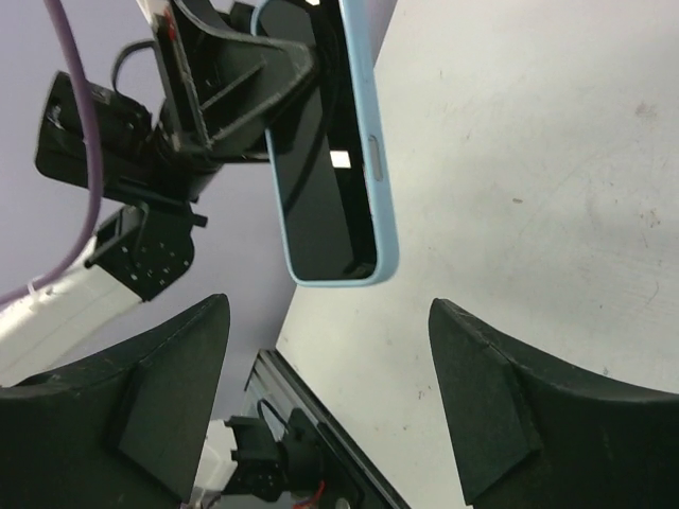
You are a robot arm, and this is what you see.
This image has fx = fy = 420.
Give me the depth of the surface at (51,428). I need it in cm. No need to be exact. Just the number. 6
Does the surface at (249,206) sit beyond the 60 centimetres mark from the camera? yep
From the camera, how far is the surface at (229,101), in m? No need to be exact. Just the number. 0.22
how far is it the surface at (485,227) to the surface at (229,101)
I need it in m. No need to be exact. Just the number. 0.33
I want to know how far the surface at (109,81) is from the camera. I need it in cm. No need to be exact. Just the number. 60
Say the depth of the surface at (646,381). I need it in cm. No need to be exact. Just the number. 30
